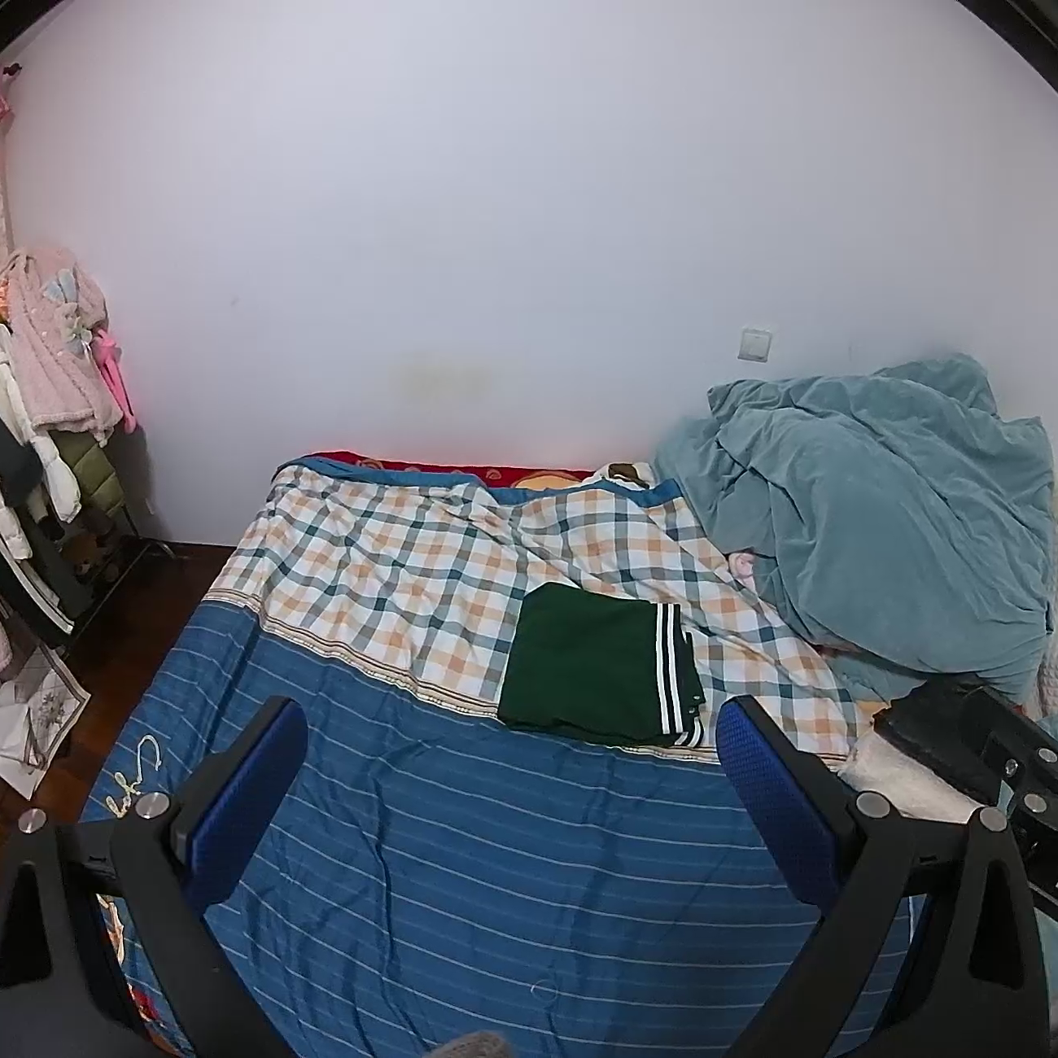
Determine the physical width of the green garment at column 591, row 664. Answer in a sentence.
In reality, the green garment at column 591, row 664 is 31.5 cm wide.

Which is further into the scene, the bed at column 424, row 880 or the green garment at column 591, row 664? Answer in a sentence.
Between the bed at column 424, row 880 and the green garment at column 591, row 664, the more distant from the lens is the green garment.

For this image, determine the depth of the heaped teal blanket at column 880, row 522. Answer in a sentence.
From the lens, the heaped teal blanket at column 880, row 522 is about 68.2 cm away.

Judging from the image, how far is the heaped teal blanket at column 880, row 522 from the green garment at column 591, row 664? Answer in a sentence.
The 3D distance between the heaped teal blanket at column 880, row 522 and the green garment at column 591, row 664 comes to 56.0 cm.

